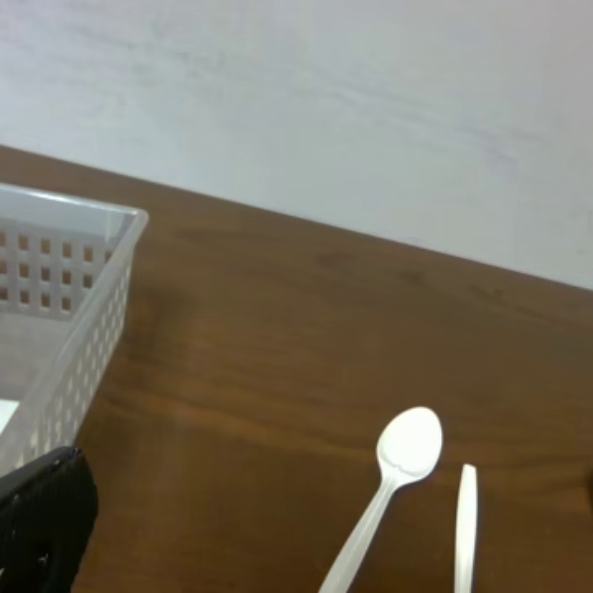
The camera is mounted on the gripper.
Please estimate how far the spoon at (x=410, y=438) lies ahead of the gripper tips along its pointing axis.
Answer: 20 cm.
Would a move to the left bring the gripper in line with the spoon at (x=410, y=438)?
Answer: No.
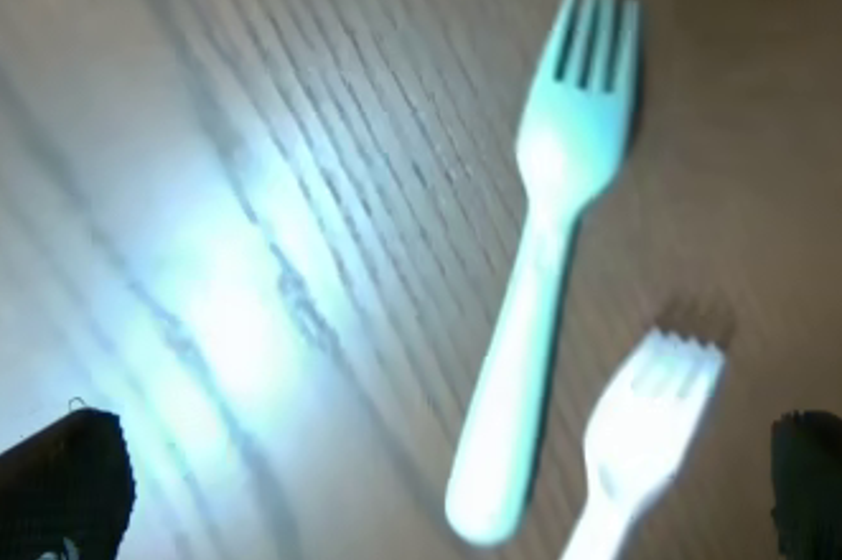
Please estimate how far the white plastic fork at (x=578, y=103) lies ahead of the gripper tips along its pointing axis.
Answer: 12 cm.
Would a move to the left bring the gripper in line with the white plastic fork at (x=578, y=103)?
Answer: No.
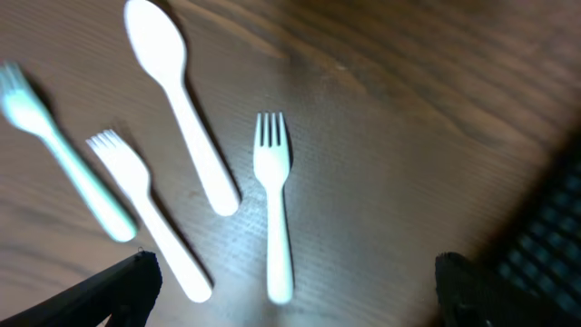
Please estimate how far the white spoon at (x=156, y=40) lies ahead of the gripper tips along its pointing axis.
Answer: 14 cm.
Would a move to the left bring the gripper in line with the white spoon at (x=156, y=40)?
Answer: Yes.
